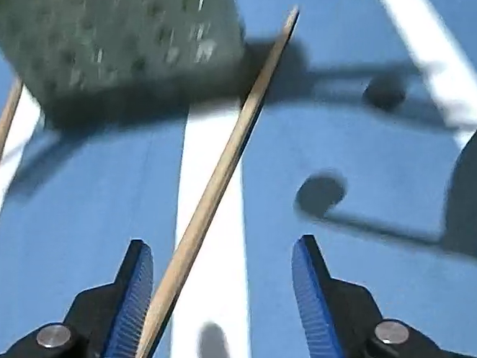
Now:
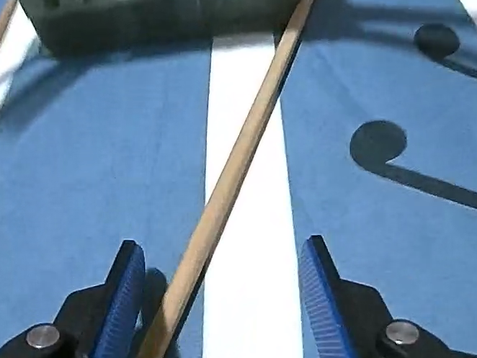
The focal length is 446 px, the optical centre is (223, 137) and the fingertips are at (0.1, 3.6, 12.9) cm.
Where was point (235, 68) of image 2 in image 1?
[204, 133]
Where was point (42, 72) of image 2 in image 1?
[47, 144]
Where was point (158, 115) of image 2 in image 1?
[142, 177]
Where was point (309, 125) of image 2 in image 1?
[263, 180]
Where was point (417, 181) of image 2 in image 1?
[355, 222]
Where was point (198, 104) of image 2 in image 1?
[173, 167]
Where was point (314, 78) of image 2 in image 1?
[271, 137]
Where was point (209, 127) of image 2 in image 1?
[181, 187]
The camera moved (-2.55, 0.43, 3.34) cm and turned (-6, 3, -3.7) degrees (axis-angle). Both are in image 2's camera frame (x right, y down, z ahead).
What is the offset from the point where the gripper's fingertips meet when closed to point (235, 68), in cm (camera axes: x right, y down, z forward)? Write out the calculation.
Match in image 1: (204, 133)
Lens distortion: small
Corrected for the turn = (204, 133) rotated by (6, -3, 3.7) degrees = (182, 84)
Parallax in x = 182 - 235 = -53 px
Pixels from centre = 182 - 223 = -41 px
Depth = (focal length × move right - pixels from centre × move ahead) / parallax = (446 × (-2.55) - (-41) × 3.34) / (-53) = (-1137.3 - (-136.94)) / (-53) = -1000.36 / (-53) = 18.9 cm
Right of the camera = (x - centre x) × depth / focal length = (235 - 223) × 18.9 / 446 = 0.5 cm
Down from the camera = (y - centre y) × depth / focal length = (68 - 137) × 18.9 / 446 = -2.9 cm
From the fingertips = (right, down, depth) - fingertips = (0.5, -2.9, 18.9) - (0.1, 3.6, 12.9) = (0.4, -6.5, 6.0) cm
Between the fingers? no
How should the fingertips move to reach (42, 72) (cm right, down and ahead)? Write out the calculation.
Match in image 1: (47, 144)
Lens distortion: noticeable, but triangulation still works here
Corrected for the turn = (47, 144) rotated by (6, -3, 3.7) degrees = (20, 84)
Parallax in x = 20 - 42 = -22 px
Pixels from centre = 20 - 223 = -203 px
Depth = (focal length × move right - pixels from centre × move ahead) / parallax = (446 × (-2.55) - (-203) × 3.34) / (-22) = (-1137.3 - (-678.02)) / (-22) = -459.28 / (-22) = 20.9 cm
Right of the camera ≈ -9.2 cm
Down from the camera ≈ -3.3 cm
From the fingertips = (right, down, depth) - fingertips = (-9.2, -3.3, 20.9) - (0.1, 3.6, 12.9) = (-9.3, -6.9, 8.0) cm
Between the fingers? no
